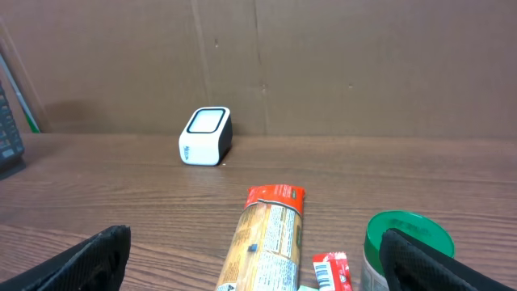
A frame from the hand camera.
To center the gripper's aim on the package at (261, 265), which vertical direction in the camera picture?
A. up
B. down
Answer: B. down
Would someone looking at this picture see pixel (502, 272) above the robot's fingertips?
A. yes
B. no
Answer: B. no
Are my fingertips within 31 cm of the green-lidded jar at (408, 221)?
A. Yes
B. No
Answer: A. Yes
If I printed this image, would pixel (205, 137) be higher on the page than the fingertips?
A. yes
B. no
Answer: A. yes
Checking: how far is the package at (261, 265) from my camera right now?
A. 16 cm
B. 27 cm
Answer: B. 27 cm
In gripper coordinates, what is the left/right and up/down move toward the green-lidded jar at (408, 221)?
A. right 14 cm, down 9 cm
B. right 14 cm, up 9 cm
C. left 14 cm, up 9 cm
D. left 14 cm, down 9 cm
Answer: A. right 14 cm, down 9 cm
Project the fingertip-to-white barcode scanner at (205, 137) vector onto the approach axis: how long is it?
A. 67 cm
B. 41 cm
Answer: B. 41 cm
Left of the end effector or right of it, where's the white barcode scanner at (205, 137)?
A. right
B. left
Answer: B. left
